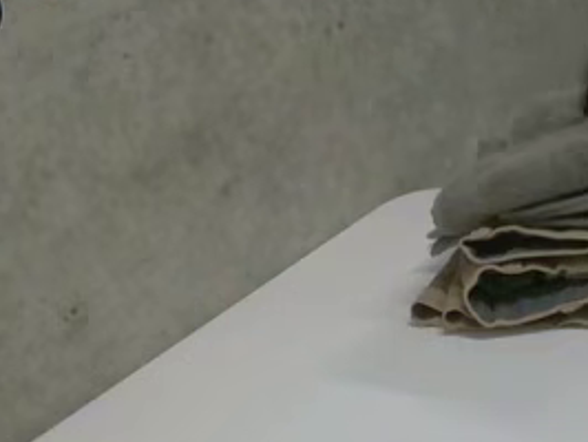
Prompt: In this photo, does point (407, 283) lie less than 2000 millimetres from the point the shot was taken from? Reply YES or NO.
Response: YES

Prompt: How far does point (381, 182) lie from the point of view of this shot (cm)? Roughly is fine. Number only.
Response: 103

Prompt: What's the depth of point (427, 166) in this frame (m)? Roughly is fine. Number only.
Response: 1.09

